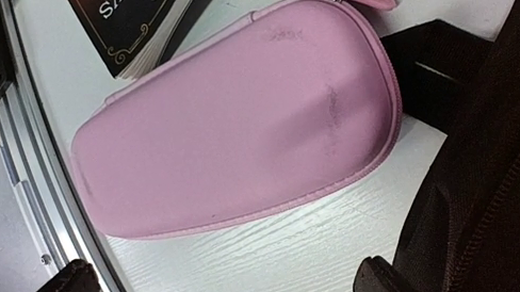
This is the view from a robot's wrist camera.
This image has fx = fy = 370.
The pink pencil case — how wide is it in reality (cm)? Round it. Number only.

10

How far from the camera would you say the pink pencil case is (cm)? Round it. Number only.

18

